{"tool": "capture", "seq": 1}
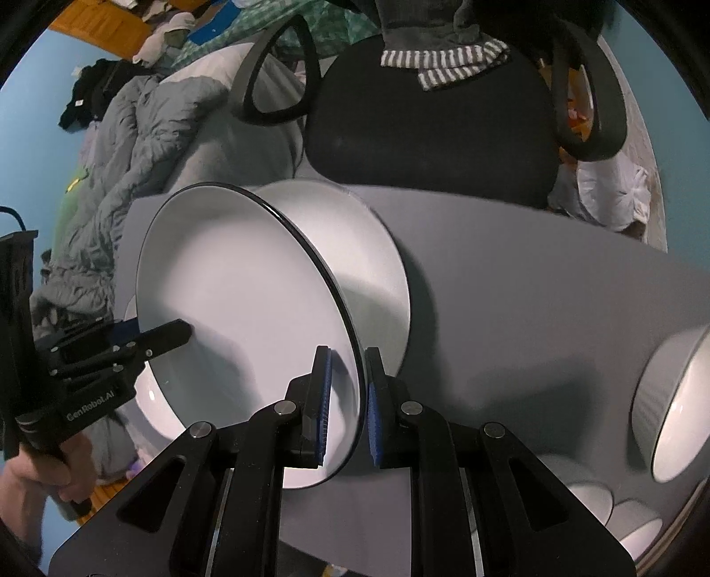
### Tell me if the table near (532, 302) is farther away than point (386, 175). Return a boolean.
false

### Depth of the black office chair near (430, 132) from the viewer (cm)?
37.9

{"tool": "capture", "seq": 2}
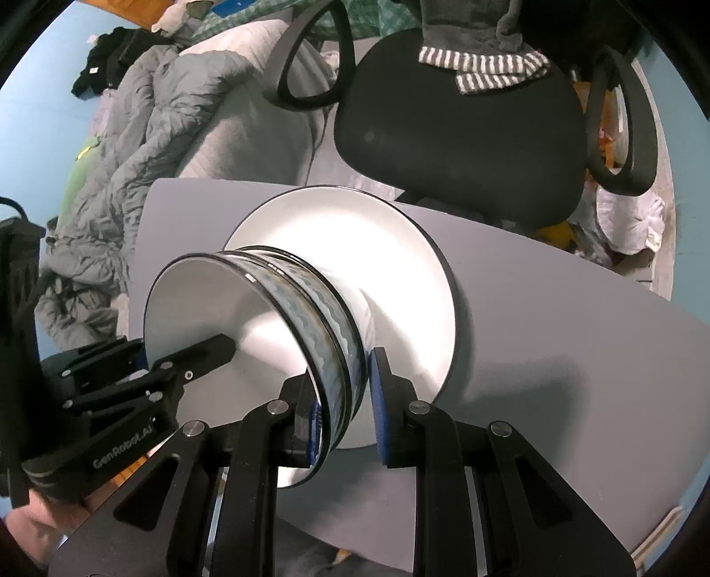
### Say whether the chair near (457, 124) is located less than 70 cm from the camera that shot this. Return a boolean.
true

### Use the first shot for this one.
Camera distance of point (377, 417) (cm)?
7.7

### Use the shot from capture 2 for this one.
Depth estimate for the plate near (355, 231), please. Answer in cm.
16.2

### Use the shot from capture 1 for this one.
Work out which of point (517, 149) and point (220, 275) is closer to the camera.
point (220, 275)

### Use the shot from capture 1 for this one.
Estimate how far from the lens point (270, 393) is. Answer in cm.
14.9

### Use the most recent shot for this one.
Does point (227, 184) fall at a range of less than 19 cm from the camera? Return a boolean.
false

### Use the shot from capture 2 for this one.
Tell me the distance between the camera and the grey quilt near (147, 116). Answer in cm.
68.8

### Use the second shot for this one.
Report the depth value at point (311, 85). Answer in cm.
81.5

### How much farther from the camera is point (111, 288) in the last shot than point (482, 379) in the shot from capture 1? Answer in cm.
65.2

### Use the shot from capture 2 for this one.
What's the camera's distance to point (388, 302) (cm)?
15.6

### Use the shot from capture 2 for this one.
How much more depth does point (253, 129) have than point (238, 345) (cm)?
55.2

